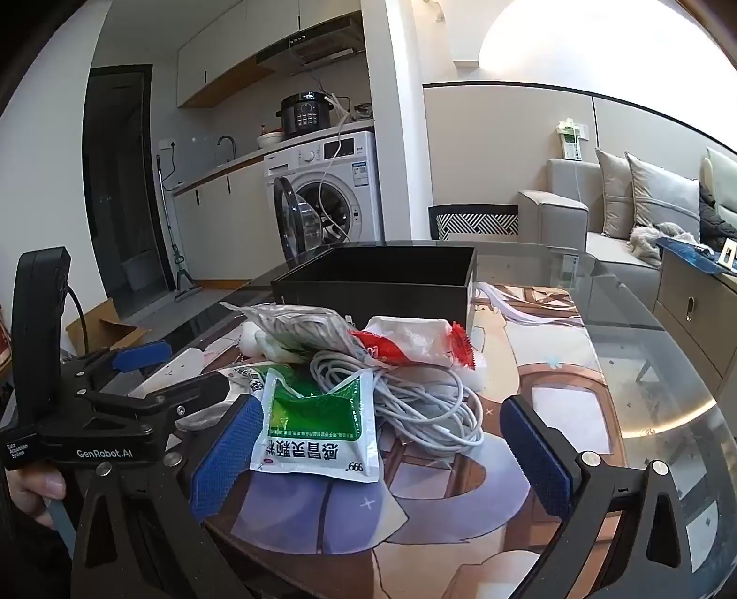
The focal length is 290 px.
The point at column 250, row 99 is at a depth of 183.2 centimeters.
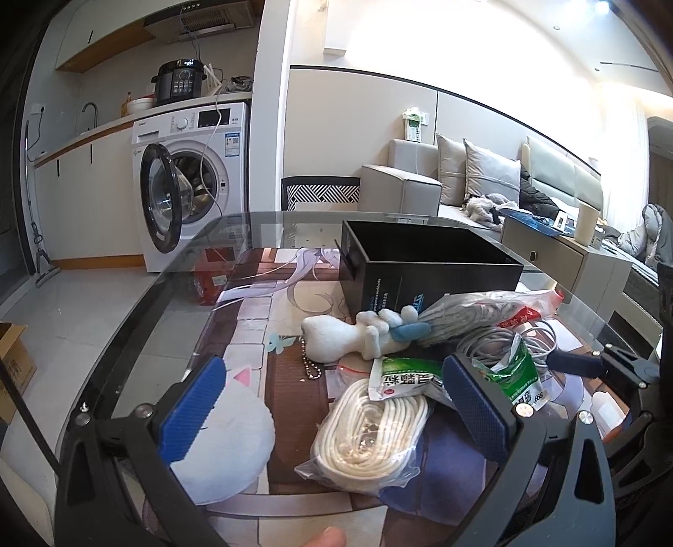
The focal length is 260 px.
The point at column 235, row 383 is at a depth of 16.9 centimeters.
